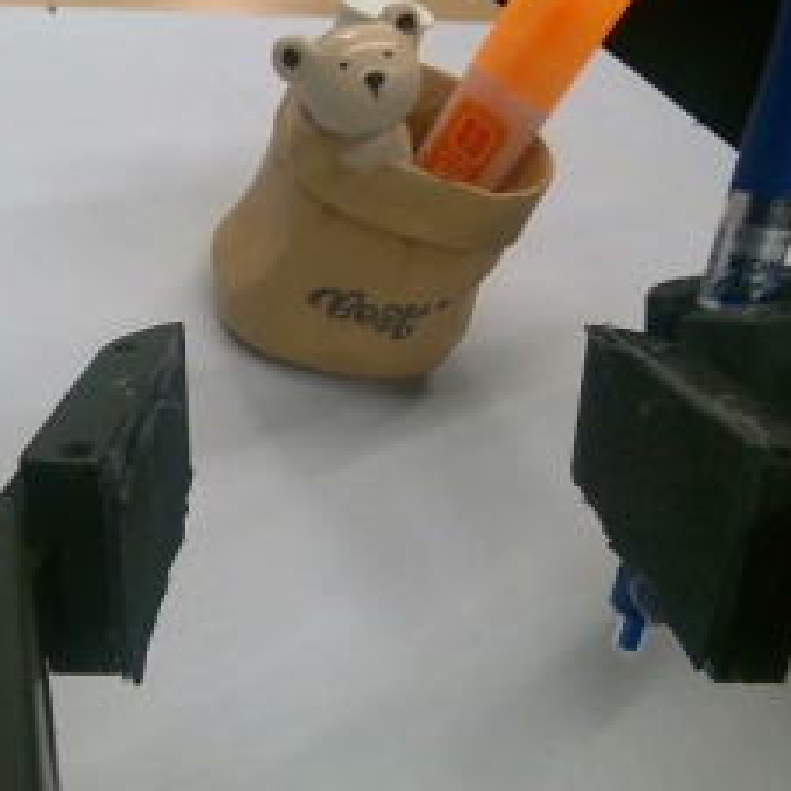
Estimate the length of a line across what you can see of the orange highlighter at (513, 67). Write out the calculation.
Physical span ≈ 2.6 cm
Opposite edges: (480, 47), (560, 96)
Span in pixels = √((560 − 480)² + (96 − 47)²) = 94 px
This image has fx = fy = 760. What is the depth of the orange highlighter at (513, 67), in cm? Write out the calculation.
Depth = focal length × physical span / span in pixels = 760 × 2.6 / 94 = 21.0 cm
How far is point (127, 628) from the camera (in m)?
0.077
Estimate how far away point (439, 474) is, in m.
0.228
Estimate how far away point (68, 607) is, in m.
0.074
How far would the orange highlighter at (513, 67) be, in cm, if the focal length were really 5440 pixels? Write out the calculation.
Depth = focal length × physical span / span in pixels = 5440 × 2.6 / 94 = 150.5 cm
